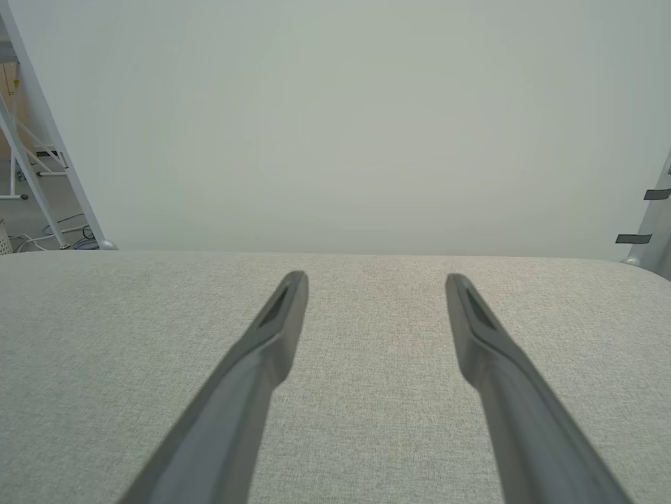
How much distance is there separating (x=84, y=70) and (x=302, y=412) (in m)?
0.75

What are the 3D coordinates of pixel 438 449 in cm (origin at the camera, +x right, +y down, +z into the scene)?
(7.1, 13.6, 23.0)

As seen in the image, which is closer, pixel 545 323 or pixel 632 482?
pixel 632 482

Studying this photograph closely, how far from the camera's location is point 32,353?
0.34 meters

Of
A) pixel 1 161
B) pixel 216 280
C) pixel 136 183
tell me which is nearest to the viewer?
pixel 216 280

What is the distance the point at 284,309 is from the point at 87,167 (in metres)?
0.88

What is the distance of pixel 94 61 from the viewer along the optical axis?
644 millimetres

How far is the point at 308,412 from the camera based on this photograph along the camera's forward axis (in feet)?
0.86

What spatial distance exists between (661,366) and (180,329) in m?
0.45

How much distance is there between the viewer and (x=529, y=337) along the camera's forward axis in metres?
0.31

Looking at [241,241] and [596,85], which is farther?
[241,241]

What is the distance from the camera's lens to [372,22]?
0.53 m

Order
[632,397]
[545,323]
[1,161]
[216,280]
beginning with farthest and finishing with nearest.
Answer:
1. [1,161]
2. [216,280]
3. [545,323]
4. [632,397]

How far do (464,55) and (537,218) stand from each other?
334mm

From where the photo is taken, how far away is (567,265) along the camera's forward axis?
44.0cm

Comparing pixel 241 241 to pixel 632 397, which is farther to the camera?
pixel 241 241

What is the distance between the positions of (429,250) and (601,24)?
467mm

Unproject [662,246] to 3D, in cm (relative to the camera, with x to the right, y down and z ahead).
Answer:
(124.4, -2.0, 117.9)

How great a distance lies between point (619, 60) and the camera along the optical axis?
1.587 feet

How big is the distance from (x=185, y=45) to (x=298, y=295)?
66.7 centimetres

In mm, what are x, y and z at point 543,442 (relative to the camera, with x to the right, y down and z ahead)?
(37, 34, 57)

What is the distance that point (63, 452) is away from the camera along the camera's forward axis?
254mm

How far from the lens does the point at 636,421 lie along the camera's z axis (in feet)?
0.77
